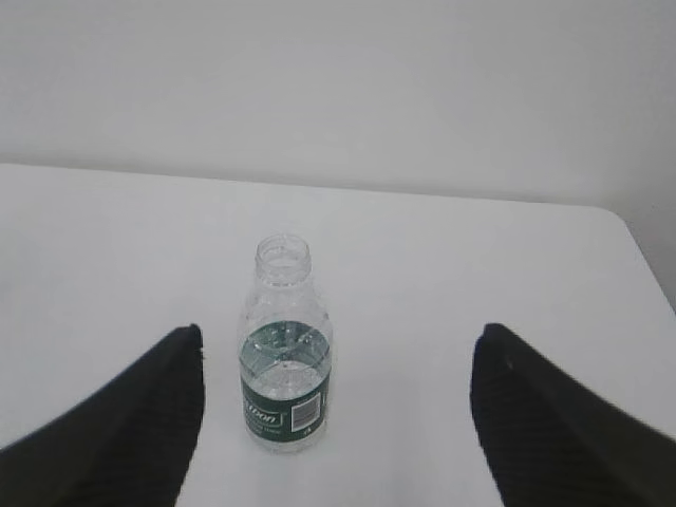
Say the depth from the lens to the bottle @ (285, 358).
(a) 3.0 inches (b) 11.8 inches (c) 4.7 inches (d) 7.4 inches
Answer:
(b) 11.8 inches
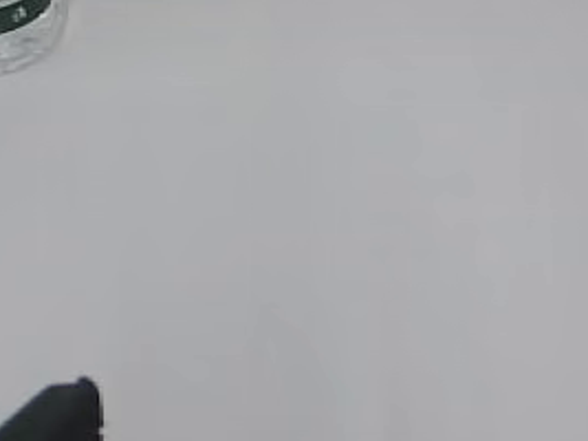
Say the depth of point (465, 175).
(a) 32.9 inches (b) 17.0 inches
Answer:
(b) 17.0 inches
